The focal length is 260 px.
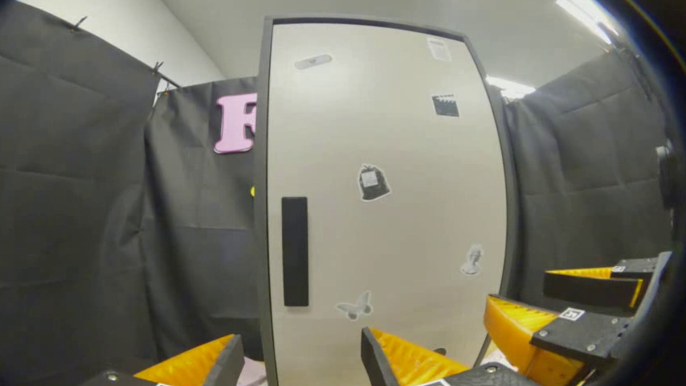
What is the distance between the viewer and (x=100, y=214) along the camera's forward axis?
608 mm

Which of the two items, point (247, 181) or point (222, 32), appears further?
point (222, 32)

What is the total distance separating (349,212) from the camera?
0.319m

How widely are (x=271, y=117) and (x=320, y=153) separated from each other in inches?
3.50

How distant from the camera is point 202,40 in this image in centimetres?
194.2

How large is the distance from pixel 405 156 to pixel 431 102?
0.376 ft

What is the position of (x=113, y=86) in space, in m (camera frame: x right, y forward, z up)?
(-0.925, 0.662, 0.536)

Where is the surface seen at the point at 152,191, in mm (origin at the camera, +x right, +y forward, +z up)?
(-786, 856, 12)

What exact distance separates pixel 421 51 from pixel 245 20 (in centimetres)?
232.2

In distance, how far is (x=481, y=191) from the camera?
346 mm

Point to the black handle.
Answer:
[295, 251]

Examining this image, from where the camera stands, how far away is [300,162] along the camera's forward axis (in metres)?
0.321

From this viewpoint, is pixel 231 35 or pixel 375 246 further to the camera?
pixel 231 35

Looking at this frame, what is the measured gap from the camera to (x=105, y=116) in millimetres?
641

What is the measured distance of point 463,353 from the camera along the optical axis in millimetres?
320

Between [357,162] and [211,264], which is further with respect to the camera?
[211,264]

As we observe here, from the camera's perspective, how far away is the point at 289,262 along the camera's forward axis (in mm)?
304

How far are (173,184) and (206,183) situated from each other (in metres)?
0.146
